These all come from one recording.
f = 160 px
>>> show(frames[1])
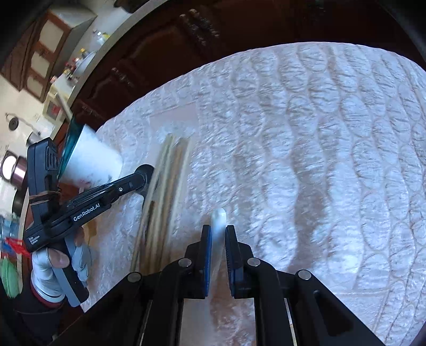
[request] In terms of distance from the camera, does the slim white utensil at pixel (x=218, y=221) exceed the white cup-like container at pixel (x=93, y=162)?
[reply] no
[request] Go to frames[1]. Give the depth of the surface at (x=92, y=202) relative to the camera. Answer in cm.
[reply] 12.3 centimetres
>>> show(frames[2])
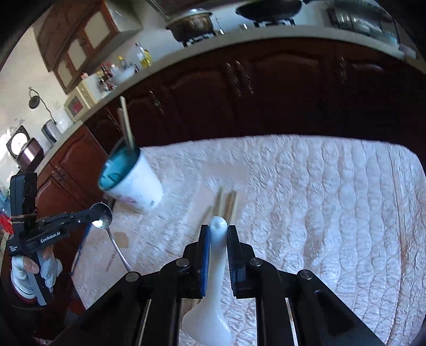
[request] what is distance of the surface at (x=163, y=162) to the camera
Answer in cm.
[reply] 37.8 centimetres
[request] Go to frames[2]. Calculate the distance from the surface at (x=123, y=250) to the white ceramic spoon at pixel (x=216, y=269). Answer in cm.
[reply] 26.9 centimetres
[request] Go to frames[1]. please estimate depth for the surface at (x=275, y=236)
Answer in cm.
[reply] 11.5 centimetres
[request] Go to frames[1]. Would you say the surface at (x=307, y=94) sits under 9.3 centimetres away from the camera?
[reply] no
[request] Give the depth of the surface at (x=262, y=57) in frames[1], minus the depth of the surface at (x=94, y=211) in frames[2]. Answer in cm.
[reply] -6.7 centimetres
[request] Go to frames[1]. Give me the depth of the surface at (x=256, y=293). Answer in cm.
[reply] 6.2 centimetres
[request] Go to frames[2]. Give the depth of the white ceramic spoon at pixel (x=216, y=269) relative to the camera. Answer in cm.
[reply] 11.3 centimetres
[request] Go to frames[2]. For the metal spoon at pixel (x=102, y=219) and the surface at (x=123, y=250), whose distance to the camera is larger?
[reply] the surface at (x=123, y=250)
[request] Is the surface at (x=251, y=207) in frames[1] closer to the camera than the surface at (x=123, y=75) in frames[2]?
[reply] yes
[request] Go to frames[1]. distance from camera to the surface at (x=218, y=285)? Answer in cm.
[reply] 12.0 centimetres
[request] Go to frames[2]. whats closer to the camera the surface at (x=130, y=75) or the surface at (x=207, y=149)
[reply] the surface at (x=207, y=149)
